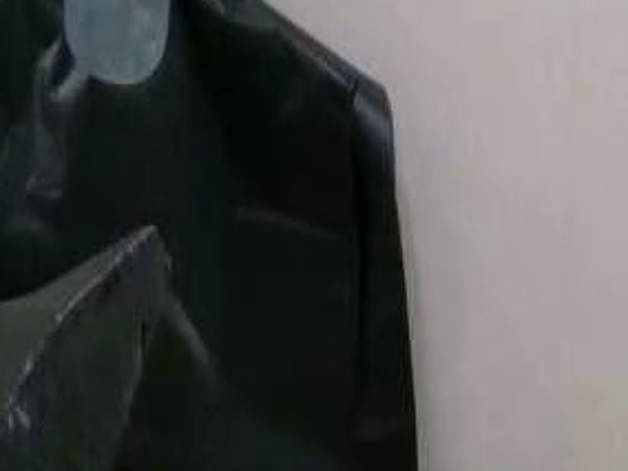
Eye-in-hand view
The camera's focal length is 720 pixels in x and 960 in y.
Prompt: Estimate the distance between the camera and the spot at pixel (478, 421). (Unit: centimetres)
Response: Close to 51.9cm.

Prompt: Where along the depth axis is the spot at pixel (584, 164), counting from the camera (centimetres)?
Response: Somewhere near 47.0cm.

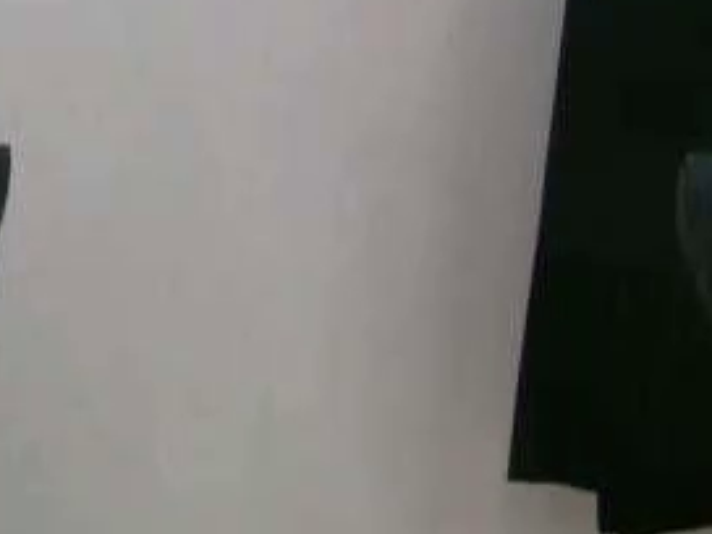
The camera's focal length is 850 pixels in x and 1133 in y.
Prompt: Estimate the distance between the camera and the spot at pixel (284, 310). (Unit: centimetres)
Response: Close to 51.7cm.

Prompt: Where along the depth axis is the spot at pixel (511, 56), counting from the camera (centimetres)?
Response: Somewhere near 47.6cm.

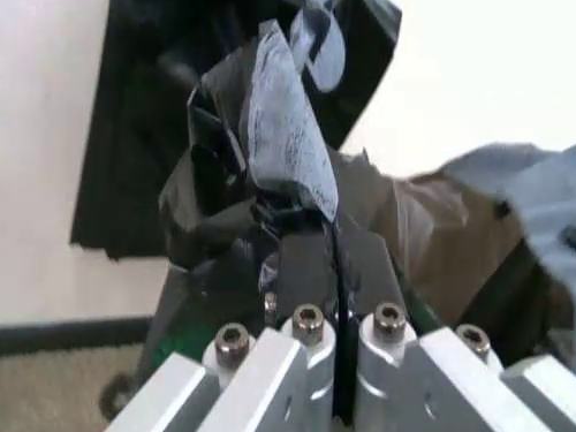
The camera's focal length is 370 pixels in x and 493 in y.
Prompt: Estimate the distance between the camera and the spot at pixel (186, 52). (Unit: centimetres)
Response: Close to 34.9cm.

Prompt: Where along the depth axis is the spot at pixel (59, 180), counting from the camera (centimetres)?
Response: Somewhere near 45.6cm.

